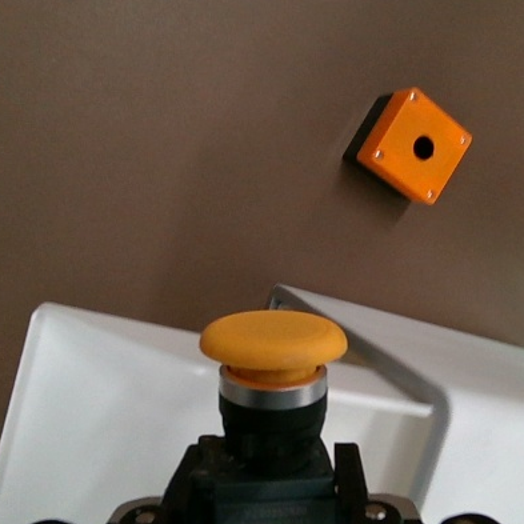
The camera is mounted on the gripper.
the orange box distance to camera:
449 mm
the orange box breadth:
95 mm
